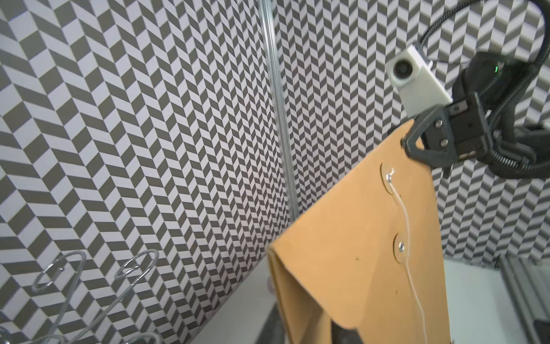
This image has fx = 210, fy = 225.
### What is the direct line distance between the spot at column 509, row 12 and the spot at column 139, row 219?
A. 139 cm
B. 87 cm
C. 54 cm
B

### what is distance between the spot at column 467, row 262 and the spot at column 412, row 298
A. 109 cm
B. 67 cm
B

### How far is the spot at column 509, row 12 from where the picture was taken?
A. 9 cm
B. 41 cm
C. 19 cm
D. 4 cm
B

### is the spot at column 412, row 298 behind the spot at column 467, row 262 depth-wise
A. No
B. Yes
A

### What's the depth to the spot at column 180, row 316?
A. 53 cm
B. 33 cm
A

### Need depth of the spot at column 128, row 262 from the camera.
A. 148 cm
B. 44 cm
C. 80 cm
B

